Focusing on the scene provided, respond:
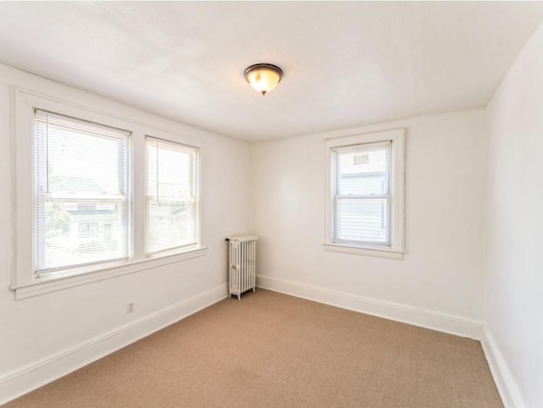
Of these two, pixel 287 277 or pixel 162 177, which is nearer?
pixel 162 177

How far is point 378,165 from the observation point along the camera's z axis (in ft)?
11.6

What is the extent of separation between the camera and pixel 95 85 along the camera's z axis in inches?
88.5

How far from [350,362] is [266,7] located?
2848 mm

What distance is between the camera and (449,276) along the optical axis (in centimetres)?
308

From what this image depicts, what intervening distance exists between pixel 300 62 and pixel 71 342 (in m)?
3.07

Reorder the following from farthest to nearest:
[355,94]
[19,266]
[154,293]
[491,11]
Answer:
1. [154,293]
2. [355,94]
3. [19,266]
4. [491,11]

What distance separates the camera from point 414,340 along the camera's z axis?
2.85 m

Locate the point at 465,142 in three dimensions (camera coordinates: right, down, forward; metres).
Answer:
(2.18, -0.70, 2.98)

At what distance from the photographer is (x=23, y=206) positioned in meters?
1.96

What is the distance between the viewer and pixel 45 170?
6.91 ft

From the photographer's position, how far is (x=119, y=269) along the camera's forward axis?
2627 mm

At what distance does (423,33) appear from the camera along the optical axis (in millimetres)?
1604

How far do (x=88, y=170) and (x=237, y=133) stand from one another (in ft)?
6.92

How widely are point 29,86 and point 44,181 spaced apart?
2.52ft

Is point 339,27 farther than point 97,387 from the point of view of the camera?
No

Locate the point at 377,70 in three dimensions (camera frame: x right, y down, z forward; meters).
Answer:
(0.83, -1.05, 2.05)

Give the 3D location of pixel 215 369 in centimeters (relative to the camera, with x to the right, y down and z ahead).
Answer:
(-50, 147, 227)

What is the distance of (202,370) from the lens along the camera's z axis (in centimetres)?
225

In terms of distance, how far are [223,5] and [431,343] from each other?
351 cm

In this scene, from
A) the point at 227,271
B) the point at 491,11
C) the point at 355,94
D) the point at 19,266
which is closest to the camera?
the point at 491,11

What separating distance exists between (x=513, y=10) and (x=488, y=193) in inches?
73.4

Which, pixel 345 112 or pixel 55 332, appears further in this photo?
pixel 345 112
